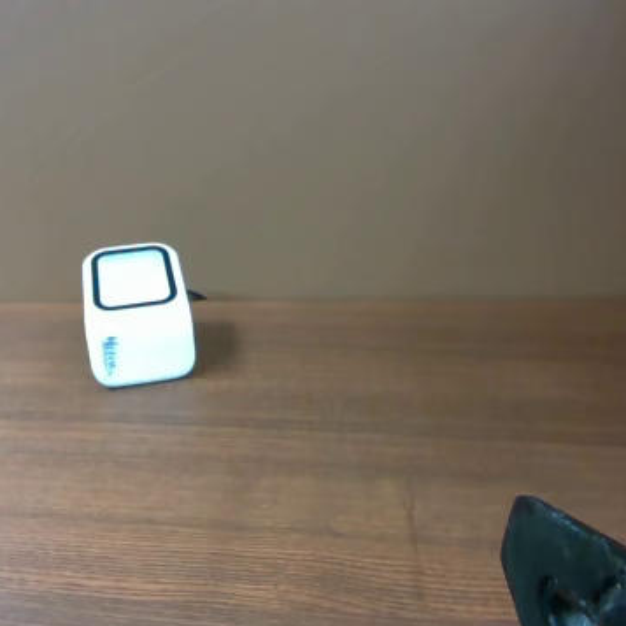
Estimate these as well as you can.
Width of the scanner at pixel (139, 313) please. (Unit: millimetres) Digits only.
89
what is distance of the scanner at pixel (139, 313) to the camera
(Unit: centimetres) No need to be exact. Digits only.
47
